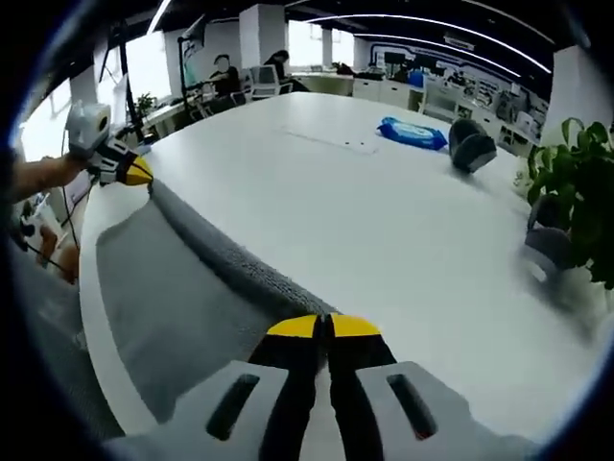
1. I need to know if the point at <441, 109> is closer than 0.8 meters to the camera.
no
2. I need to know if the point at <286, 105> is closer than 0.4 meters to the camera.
no
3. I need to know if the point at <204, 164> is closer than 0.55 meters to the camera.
yes
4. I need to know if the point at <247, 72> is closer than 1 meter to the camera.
no
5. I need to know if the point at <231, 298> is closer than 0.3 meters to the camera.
yes
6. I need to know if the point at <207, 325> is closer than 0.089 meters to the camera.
no
